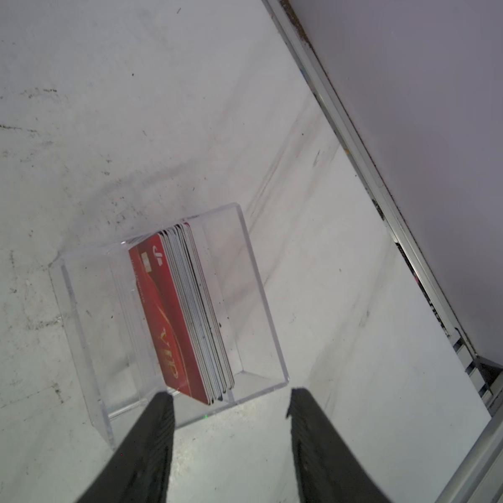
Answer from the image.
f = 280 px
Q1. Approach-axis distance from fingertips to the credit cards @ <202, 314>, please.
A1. Something like 2.1 in.

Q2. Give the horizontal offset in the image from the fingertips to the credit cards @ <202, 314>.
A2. Something like 0.6 in to the left.

